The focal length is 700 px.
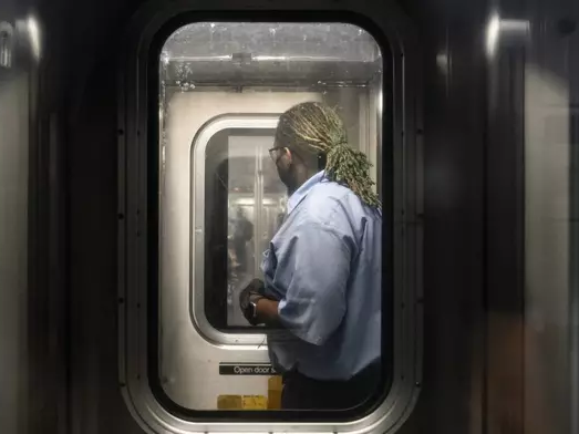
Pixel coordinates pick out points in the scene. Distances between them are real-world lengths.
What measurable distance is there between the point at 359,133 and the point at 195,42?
1.80 feet

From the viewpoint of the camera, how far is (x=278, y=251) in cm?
206

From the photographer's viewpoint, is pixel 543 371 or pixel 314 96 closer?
pixel 543 371

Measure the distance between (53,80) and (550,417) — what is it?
150 cm

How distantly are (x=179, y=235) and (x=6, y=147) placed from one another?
64cm

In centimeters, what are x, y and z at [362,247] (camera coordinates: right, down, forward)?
(21, 9, 204)

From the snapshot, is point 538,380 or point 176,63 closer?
point 538,380

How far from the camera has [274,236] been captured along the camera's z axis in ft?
6.82

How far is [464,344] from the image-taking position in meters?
1.88

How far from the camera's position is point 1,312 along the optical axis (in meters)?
1.63

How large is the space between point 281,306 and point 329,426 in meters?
0.36

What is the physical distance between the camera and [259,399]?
7.10 ft

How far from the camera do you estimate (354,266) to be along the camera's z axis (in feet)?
6.68

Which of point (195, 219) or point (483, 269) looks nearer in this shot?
point (483, 269)

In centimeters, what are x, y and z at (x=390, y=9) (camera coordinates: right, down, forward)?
(28, -58, 197)

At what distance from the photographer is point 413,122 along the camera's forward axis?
1.96m

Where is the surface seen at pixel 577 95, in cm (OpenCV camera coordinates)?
(69, -29, 169)

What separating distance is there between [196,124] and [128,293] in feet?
2.22

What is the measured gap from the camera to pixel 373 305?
79.3 inches

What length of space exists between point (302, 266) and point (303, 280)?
41 mm

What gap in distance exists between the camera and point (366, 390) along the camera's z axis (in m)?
2.01
